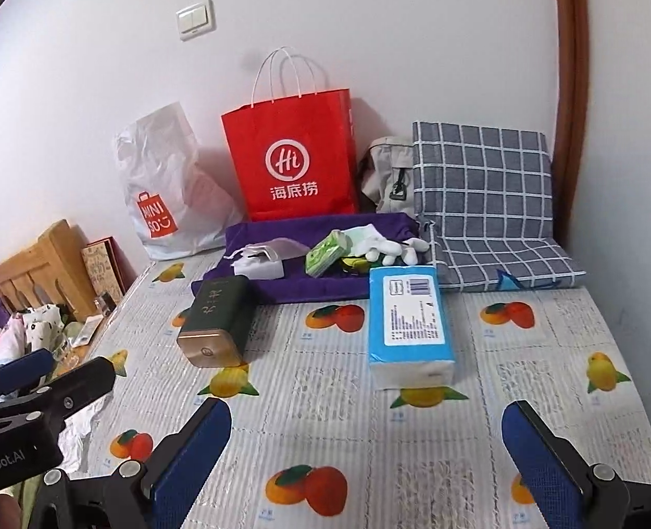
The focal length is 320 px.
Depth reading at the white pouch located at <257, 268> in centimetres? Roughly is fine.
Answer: 52cm
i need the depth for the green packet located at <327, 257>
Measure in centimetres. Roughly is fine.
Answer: 50cm
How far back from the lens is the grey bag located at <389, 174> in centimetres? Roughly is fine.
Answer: 60cm
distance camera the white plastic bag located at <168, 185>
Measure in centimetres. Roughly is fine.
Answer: 55cm
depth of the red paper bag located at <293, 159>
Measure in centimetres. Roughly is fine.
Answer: 59cm
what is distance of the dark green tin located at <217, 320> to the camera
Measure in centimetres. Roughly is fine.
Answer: 39cm
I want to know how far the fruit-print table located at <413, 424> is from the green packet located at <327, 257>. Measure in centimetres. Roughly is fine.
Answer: 28cm
